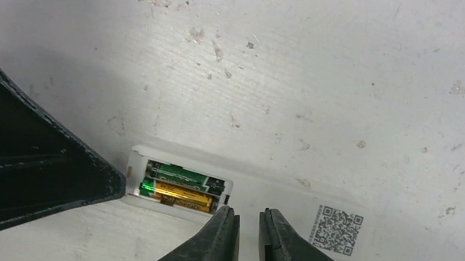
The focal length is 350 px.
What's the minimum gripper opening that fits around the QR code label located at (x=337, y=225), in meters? 0.027 metres or so.
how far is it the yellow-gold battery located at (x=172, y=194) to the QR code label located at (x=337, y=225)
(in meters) ~0.099 metres
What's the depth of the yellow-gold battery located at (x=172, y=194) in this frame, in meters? Roughly 0.199 metres.
